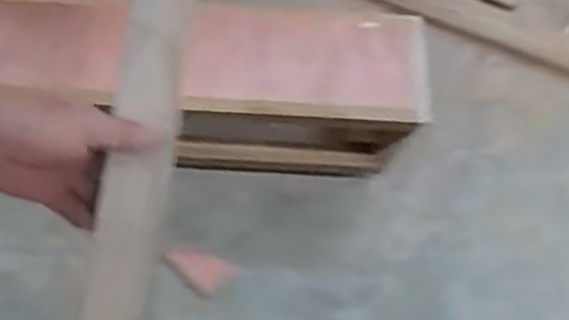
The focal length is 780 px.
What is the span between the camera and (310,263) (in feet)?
4.719

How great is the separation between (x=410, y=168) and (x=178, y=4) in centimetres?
96.4

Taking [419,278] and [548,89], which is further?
[548,89]

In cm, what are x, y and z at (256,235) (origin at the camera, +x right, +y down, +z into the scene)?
(-5.4, 13.9, 144.4)

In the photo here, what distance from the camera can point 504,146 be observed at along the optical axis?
1.578 m

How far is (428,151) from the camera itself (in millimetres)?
1532

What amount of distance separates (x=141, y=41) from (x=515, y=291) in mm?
1087

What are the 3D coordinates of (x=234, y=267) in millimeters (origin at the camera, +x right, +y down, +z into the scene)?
(-92, 195, 1421)

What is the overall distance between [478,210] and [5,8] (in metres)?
0.944

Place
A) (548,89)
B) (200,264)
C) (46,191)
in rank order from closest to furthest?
(46,191), (200,264), (548,89)

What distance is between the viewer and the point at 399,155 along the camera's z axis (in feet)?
4.923

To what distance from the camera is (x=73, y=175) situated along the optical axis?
55.2 centimetres

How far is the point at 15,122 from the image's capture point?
0.509 meters

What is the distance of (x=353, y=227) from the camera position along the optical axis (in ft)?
4.805

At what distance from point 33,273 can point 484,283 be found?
2.667 feet

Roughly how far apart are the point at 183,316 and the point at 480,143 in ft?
2.205

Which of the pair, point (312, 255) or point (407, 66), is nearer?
point (407, 66)

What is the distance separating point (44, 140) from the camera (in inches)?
20.72

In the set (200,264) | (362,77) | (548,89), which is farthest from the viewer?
(548,89)

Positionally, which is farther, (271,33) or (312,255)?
(312,255)

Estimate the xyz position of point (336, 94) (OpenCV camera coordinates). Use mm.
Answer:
(78, -101, 1197)

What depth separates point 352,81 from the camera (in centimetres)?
119.6

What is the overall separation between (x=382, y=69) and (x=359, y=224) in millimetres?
371
